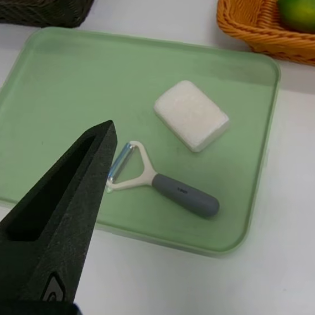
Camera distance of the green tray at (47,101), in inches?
21.0 in
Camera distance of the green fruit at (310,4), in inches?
16.0 in
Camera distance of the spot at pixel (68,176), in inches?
3.9 in
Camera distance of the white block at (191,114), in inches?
17.3 in
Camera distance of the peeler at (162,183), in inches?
16.7 in
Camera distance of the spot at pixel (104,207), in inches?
17.8 in
